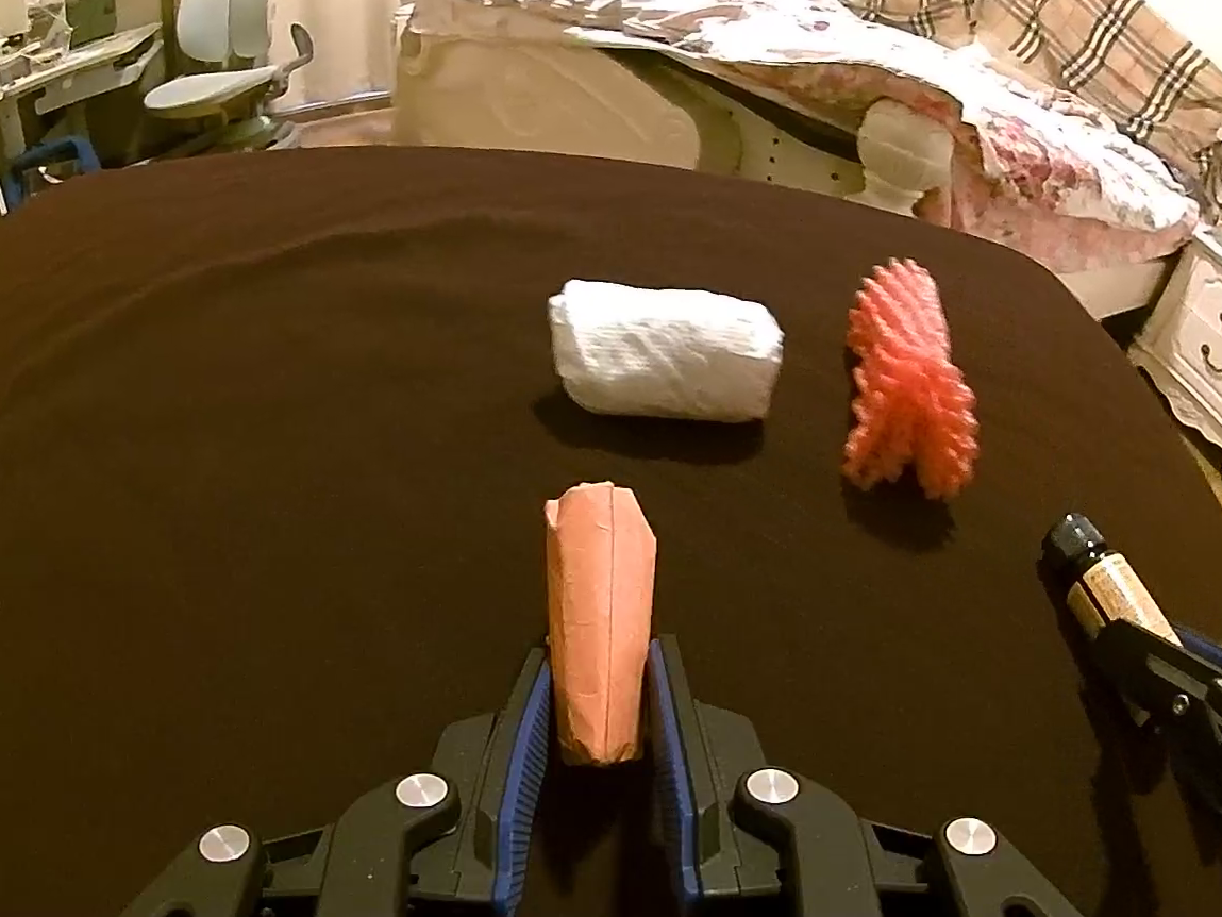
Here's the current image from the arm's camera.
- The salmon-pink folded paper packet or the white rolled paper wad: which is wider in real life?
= white rolled paper wad
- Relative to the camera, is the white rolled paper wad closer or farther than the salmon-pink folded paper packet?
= farther
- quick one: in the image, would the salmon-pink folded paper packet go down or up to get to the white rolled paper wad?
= up
